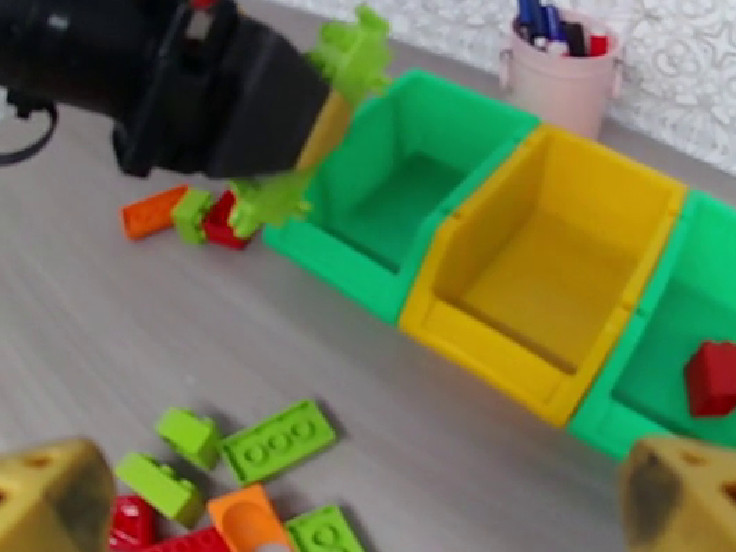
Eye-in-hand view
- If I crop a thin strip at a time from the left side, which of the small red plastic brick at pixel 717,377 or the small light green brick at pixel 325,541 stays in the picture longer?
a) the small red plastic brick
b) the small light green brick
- a
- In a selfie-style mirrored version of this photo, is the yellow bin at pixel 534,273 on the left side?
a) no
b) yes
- b
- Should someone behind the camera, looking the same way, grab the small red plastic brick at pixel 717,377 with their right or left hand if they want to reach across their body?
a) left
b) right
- a
